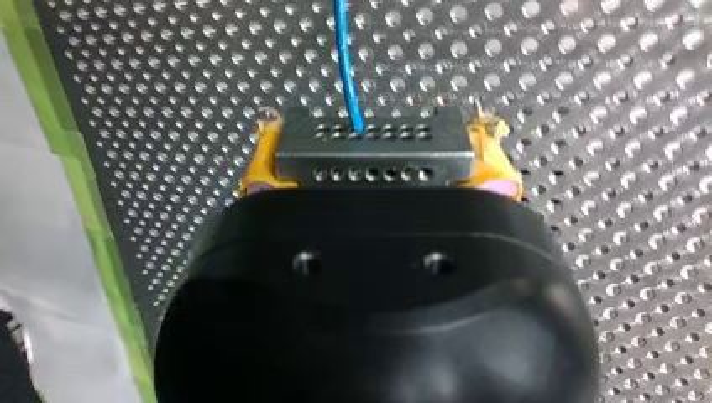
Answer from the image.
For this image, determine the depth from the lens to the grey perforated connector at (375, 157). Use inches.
about 4.6 inches

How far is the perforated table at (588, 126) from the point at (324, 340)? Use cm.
about 27.5 centimeters

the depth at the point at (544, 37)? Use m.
about 0.284 meters

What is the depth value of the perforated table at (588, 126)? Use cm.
about 29.6 centimeters

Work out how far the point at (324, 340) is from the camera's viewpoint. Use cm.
about 6.9 centimeters

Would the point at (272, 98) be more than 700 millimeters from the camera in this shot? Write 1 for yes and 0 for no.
0

